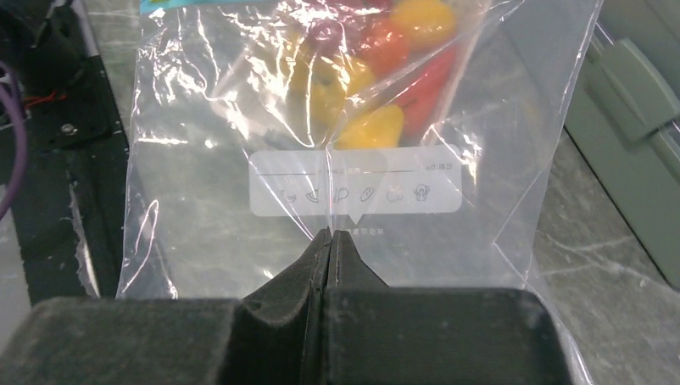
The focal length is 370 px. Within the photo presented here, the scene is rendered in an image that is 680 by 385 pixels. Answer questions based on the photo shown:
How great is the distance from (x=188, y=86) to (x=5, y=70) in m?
0.351

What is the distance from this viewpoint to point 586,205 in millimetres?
422

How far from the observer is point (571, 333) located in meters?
0.366

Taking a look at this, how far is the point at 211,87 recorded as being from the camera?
0.169 meters

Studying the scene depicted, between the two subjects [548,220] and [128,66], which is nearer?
[548,220]

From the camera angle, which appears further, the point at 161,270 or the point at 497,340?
the point at 161,270

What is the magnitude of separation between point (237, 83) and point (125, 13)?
0.431m

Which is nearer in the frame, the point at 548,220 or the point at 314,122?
the point at 314,122

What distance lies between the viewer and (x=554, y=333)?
0.107 feet

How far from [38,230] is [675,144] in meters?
0.612

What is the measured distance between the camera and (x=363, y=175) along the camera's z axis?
152 millimetres

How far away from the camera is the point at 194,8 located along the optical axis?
0.164m

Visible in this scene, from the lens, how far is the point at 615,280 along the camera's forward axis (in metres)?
0.391

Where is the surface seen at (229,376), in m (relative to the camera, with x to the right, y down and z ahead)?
(-0.010, 0.017, 0.033)

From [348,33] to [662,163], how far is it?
1.188 feet

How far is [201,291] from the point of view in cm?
23.8

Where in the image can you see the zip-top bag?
(195, 212)

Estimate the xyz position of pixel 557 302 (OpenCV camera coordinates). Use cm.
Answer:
(22.8, 11.5, 37.7)
